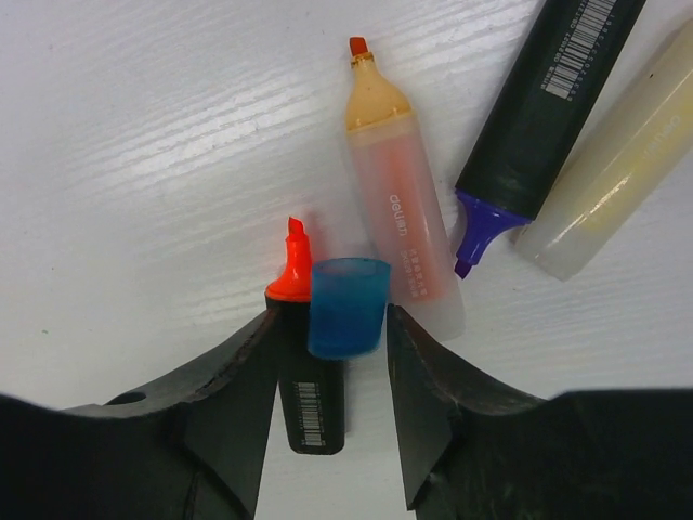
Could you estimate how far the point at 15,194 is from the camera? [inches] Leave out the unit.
6.4
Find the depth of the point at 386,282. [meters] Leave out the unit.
0.143
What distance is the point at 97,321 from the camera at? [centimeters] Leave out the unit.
17.9
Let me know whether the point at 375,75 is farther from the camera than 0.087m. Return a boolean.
True
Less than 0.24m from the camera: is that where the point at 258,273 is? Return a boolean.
True
